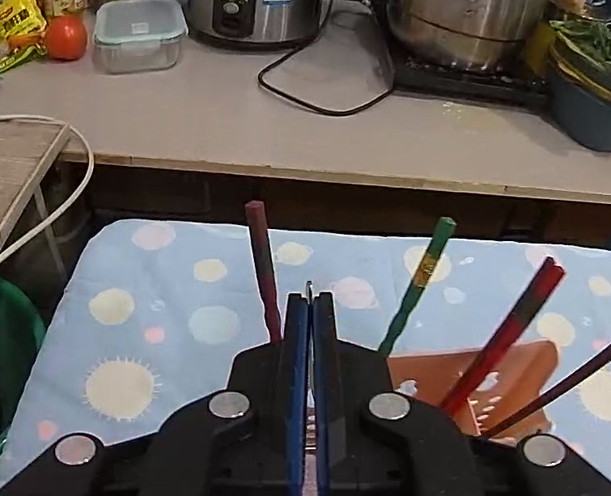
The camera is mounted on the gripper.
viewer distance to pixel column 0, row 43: 699 millimetres
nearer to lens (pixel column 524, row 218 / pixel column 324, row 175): pixel column 324, row 175
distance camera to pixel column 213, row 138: 610 millimetres
